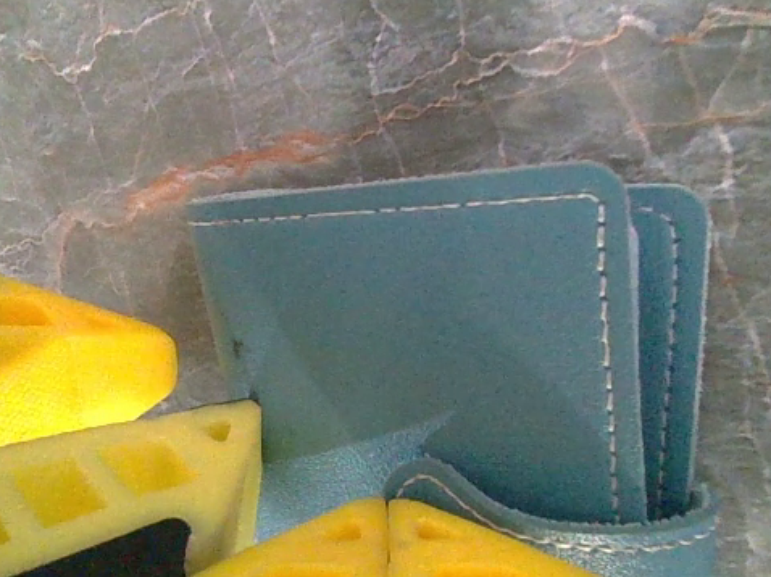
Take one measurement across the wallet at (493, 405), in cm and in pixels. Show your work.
True span ≈ 6.6 cm
Edge pixels: (264, 412), (697, 400)
Span in pixels = √((697 - 264)² + (412 - 400)²) = 433 px
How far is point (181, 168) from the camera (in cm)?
12.2
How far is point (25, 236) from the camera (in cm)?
15.3
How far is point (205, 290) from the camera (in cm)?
10.7
